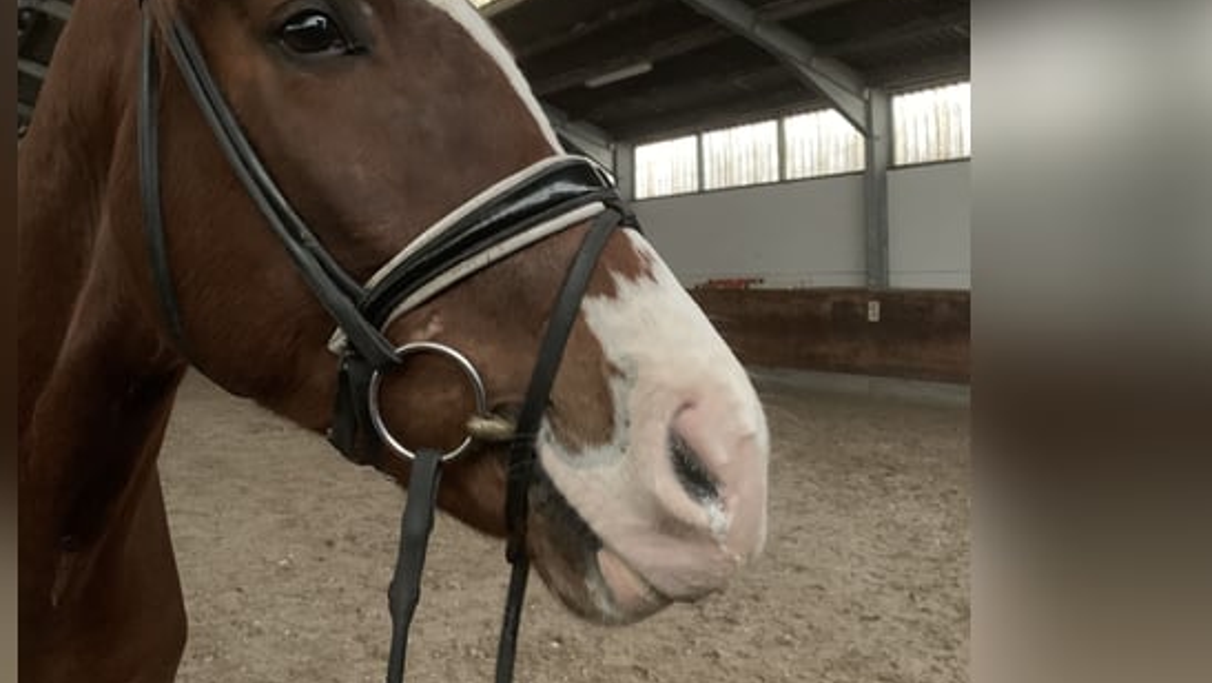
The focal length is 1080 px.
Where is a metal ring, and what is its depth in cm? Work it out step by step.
Position in the image: (426, 351)
Edge pixels: (377, 435), (468, 360)
Apparent size = √((468 − 377)² + (435 − 360)²) = 118 px
Real size ≈ 7.2 cm
Distance from the camera = focal length × real size ÷ apparent size = 1080 × 7.2 ÷ 118 = 65.9 cm
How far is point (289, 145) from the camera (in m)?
0.682
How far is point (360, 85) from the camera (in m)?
0.677
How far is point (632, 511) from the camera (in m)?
0.627
